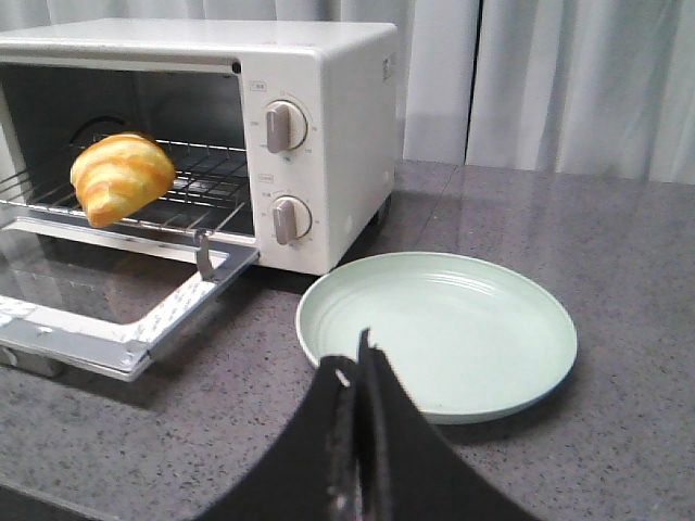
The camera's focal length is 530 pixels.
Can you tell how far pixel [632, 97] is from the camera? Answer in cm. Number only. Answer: 67.1
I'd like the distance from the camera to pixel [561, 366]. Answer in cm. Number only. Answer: 34.3
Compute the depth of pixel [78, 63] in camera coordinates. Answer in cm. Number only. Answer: 42.0
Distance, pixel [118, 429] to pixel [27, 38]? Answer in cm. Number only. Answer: 31.8
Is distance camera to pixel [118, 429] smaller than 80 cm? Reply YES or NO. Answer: YES
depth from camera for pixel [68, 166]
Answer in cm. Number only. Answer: 58.4
